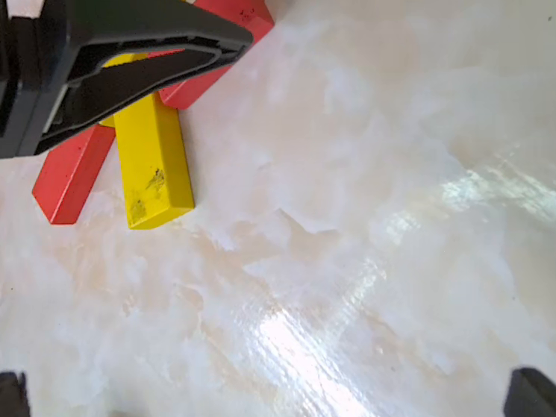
> what's the real distance point (366, 210) to point (421, 199)
(in cm)
2.0 centimetres
> What distance is point (421, 199) from the camera at in cm?
17.0 centimetres
> What's the camera's distance to point (152, 174) in cm?
22.3 centimetres
> Tell which is farther away: point (345, 268) or point (125, 16).
Point (345, 268)
> Next, the distance between point (93, 375) and point (152, 174). (in cm)
10.6 centimetres
> Please report the distance between the lens and point (366, 210). (in cm)
18.1 centimetres
> Please give distance of point (125, 16) from point (18, 95). (in cm)
3.4 centimetres
> Report the depth value at point (93, 375). (in cm)
26.4 centimetres
